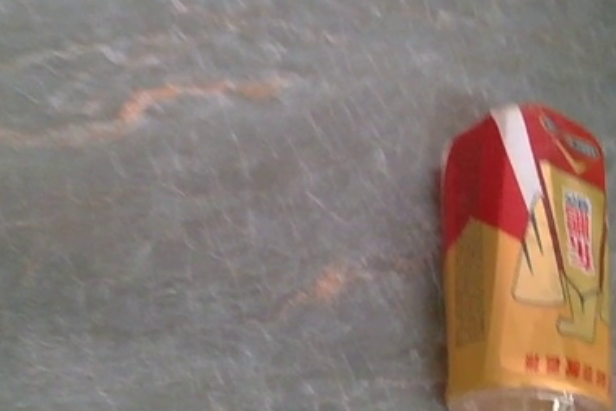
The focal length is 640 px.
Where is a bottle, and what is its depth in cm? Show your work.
Pixel: (522, 176)
Endpoints: (447, 320), (608, 316)
Span in the image = sqrt((608 - 447)^2 + (320 - 316)^2) = 161 px
Physical span: about 6.4 cm
Depth = focal length * physical span / span in the image = 640 * 6.4 / 161 = 25.4 cm
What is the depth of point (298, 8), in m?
0.34
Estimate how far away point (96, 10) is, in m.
0.28
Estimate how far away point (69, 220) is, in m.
0.24
